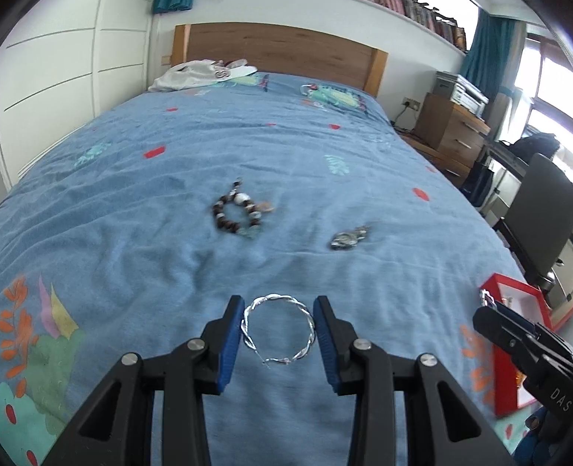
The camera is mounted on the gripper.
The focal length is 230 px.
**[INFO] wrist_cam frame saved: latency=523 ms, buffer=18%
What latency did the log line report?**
523 ms

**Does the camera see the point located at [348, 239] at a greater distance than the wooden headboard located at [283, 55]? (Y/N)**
N

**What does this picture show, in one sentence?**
A black gripper reaches over a bed with a blue patterned cover, where a few pieces of jewellery are lying, in a bedroom with a wooden headboard and a bedside cabinet.

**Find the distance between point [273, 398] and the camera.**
13.3 cm

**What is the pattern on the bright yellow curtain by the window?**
The curtain by the window isn't yellow; it's teal.

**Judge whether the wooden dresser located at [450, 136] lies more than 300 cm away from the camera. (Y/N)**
N

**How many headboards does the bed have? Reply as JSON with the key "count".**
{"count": 1}

